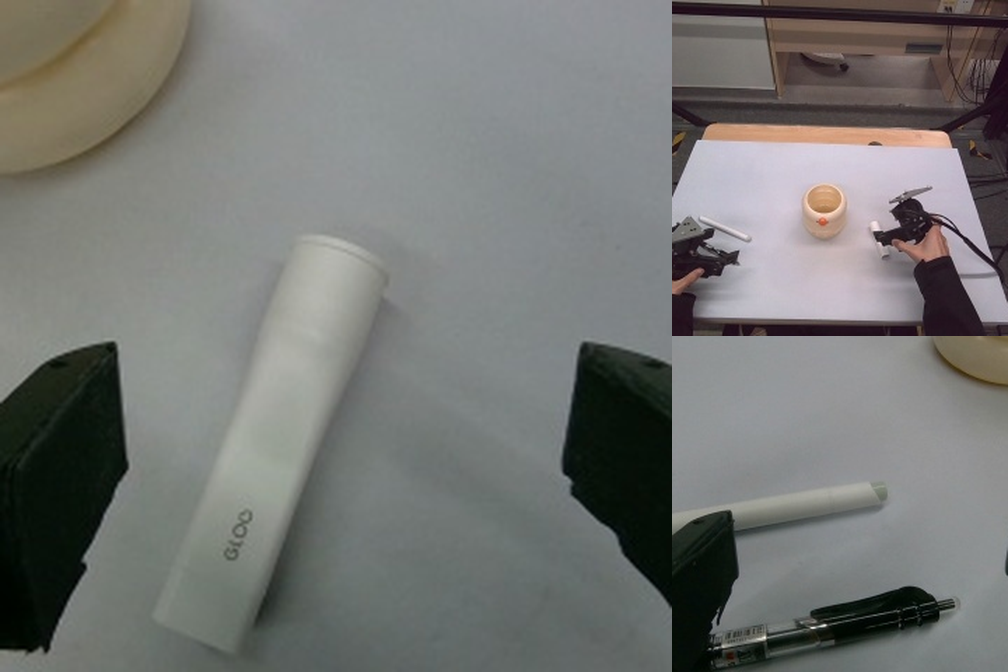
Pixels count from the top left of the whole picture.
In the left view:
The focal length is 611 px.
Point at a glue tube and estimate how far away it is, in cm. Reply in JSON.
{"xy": [281, 432], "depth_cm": 13.9}
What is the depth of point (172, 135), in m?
0.175
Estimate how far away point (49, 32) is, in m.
0.133
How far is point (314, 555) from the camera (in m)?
0.140
